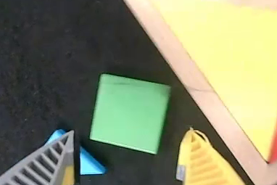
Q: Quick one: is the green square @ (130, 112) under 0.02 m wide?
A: no
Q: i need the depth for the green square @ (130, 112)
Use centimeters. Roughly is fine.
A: ~17 cm
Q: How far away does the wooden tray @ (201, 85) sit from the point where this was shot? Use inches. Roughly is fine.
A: ~6 in
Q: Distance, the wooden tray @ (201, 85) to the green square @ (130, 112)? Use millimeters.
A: ~37 mm
